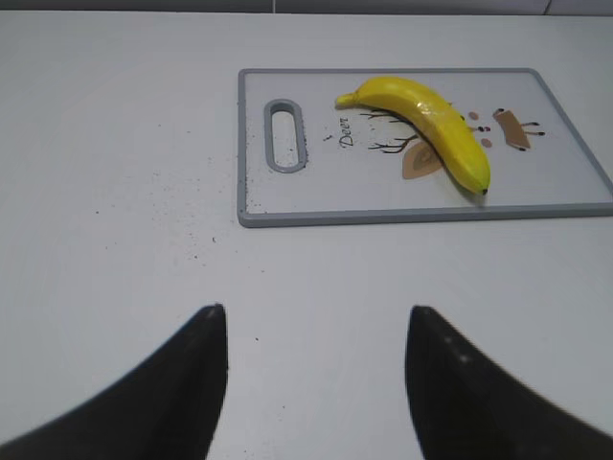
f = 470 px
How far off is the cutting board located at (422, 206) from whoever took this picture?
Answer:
42.7 cm.
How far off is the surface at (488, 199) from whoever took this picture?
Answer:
43.4 cm.
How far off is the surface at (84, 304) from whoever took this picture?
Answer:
36.2 cm.
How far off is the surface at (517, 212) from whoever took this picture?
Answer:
42.5 cm.
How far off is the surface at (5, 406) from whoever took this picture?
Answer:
31.4 cm.
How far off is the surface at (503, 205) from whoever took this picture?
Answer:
43.1 cm.
